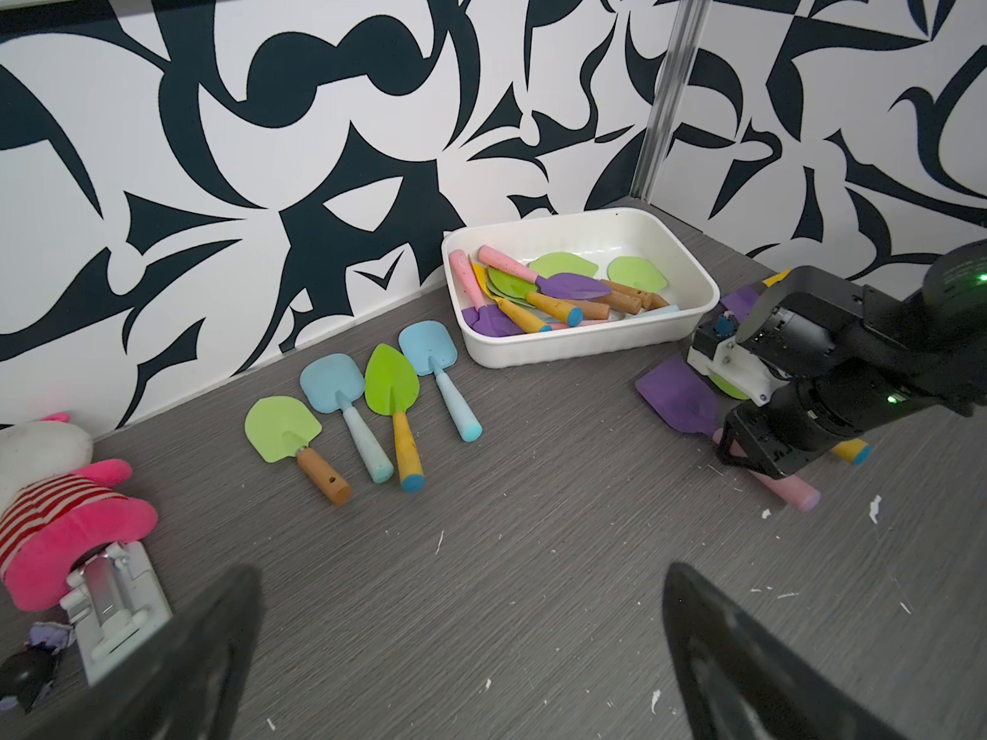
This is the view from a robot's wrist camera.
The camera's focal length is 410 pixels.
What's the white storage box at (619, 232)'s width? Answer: about 35.4 centimetres
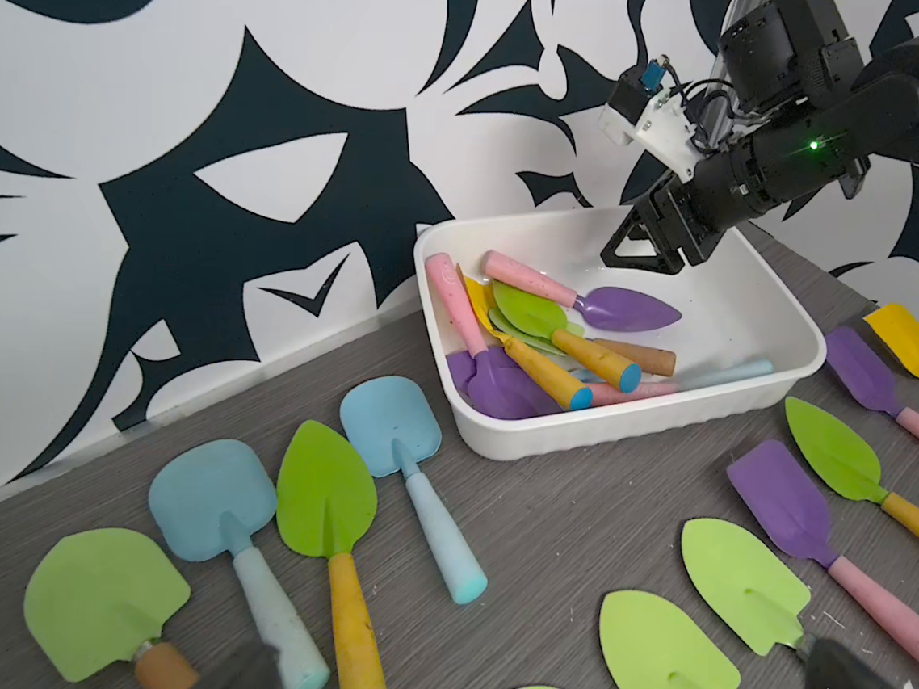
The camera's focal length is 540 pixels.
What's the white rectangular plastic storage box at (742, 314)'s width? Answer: about 35.0 centimetres
